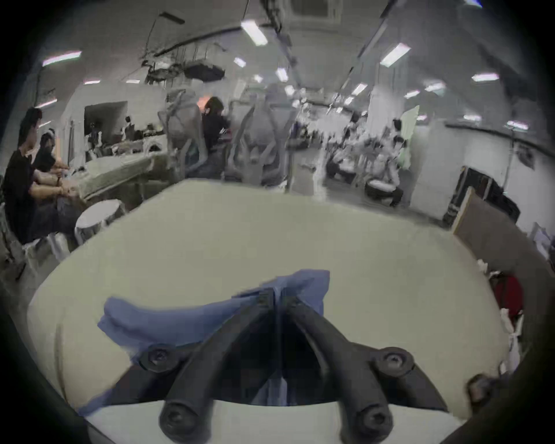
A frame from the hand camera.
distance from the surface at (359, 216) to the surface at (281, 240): 0.51 metres
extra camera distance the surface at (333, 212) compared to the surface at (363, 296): 0.43 metres
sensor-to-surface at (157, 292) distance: 0.29 metres
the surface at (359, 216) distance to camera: 0.81 metres
